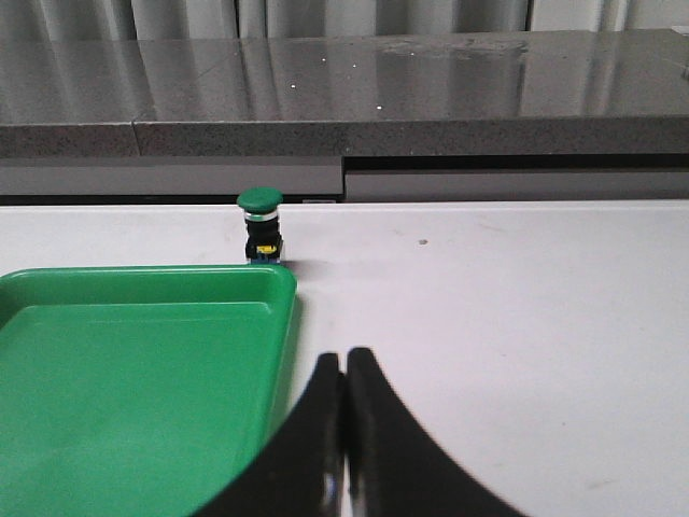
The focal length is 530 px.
### Need depth of the round green cap from the camera. A rough figure will do.
Estimated at 17 inches.

### Figure out the distance from the fingertips to the green tray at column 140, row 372. A rough figure will do.
12 inches, roughly.

### Give the horizontal offset in the image from the fingertips to the round green cap. A rough figure will do.
3 inches to the left to line up with the round green cap.

